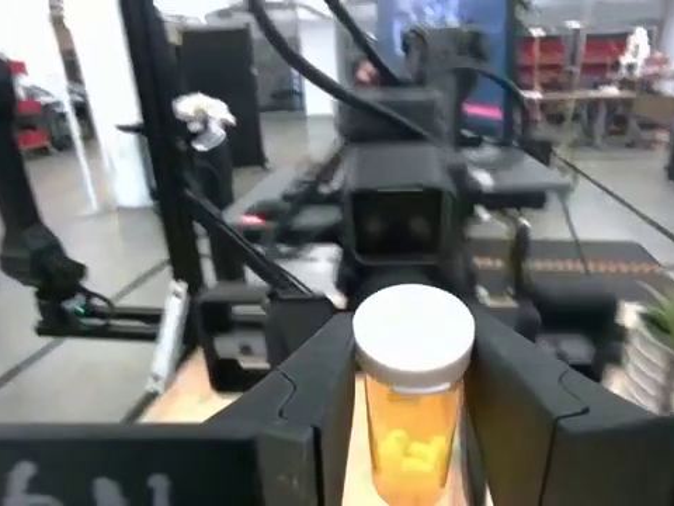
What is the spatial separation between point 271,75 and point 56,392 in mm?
4201

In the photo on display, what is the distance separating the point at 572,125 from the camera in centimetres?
515.4

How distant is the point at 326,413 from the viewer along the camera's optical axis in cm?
6.6

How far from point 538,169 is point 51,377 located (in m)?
2.143

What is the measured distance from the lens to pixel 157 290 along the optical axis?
8.952 ft

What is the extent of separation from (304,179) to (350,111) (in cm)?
101.4

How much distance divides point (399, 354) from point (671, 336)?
459 millimetres

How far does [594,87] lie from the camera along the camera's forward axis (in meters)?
4.910

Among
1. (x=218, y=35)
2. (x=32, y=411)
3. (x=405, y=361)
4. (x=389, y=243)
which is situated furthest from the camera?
(x=218, y=35)

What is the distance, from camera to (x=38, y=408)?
1.875 meters

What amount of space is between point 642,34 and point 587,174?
165.3cm

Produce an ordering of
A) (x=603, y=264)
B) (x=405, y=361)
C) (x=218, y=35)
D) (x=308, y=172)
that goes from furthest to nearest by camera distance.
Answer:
(x=218, y=35)
(x=603, y=264)
(x=308, y=172)
(x=405, y=361)

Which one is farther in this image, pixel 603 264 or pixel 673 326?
pixel 603 264

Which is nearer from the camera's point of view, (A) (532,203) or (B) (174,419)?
(B) (174,419)

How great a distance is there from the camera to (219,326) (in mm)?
213

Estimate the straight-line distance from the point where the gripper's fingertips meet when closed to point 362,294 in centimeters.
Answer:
9.7

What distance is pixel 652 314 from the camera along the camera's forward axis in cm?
44.5

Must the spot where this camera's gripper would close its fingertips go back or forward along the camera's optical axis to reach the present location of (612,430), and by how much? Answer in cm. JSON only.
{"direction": "back", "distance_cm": 5.6}

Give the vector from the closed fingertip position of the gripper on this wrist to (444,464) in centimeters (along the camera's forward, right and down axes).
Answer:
(0.3, 1.0, 3.3)

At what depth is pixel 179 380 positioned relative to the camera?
62.3 cm

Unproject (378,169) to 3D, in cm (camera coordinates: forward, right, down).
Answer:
(19.5, 1.8, -3.6)

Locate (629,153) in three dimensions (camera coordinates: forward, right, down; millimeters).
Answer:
(5046, 3384, -1146)

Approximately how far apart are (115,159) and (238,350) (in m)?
4.330

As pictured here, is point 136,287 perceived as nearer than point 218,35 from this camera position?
Yes

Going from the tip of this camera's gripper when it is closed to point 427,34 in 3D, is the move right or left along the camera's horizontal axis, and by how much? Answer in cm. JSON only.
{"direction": "right", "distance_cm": 6.6}

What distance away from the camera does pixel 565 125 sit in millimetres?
5176

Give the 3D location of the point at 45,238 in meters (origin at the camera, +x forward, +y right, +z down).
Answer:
(0.690, -0.430, -0.022)
